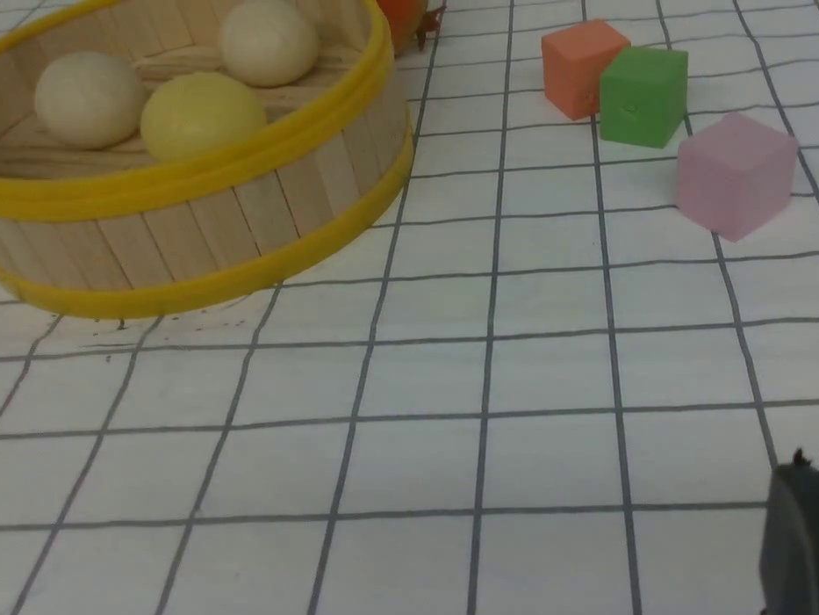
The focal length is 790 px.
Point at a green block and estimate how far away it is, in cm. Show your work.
Location: (644, 80)
Endpoints: (640, 145), (645, 48)
Span in pixels = √((645 − 640)² + (145 − 48)²) = 97 px
Physical span ≈ 4.7 cm
Depth = focal length × physical span / span in pixels = 790 × 4.7 / 97 = 38.3 cm
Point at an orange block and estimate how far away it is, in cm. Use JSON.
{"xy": [581, 49], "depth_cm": 40.9}
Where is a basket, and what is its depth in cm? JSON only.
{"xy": [118, 235], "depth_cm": 31.5}
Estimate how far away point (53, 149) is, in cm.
40.8
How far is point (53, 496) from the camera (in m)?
0.291
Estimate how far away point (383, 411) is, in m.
0.294
